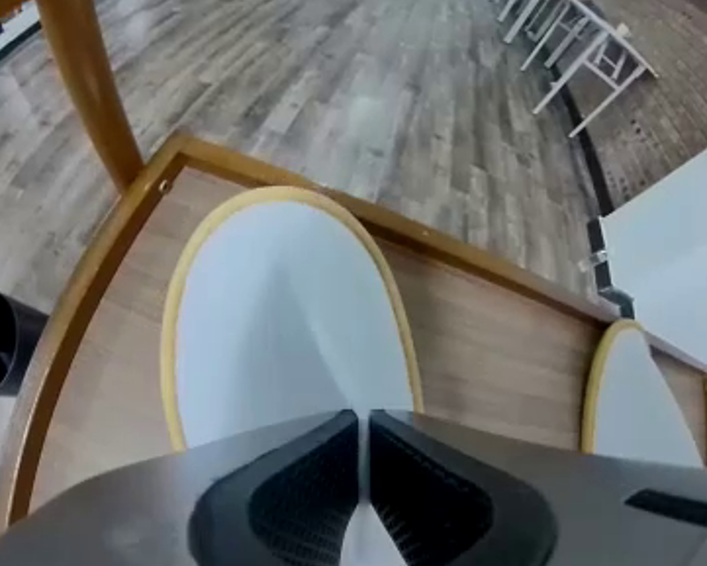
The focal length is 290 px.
> How far does point (241, 102) sit from point (157, 44), in centimeters?
Looks like 67.4 centimetres.
> Compute the depth of point (232, 378) in camera coordinates. Measure in centimeters.
Roughly 11.1 centimetres.
> Point (490, 122) and point (241, 102): which of them is farther from the lens?
Point (490, 122) is the more distant one.
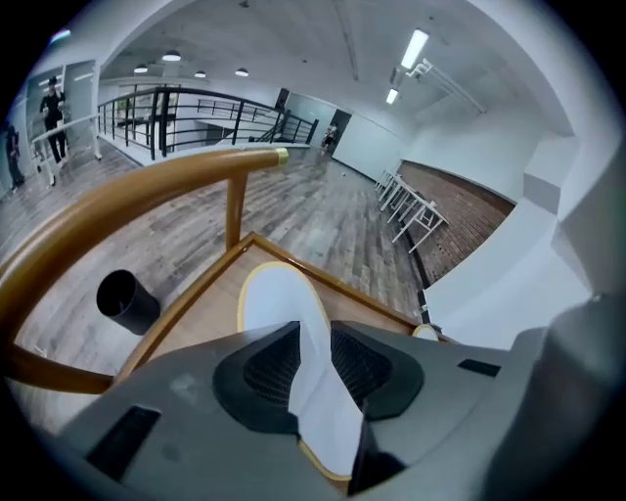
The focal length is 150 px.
> How far does the white slipper located at (278, 303) sit from point (436, 162), in centimeters?
Looks like 372.9 centimetres.
> Compute the depth of point (436, 162) in camera coordinates. Measure in centimeters.
Roughly 227.0 centimetres.
> The white slipper located at (278, 303) and point (452, 232): which of them is farther from the lens?
Point (452, 232) is the more distant one.
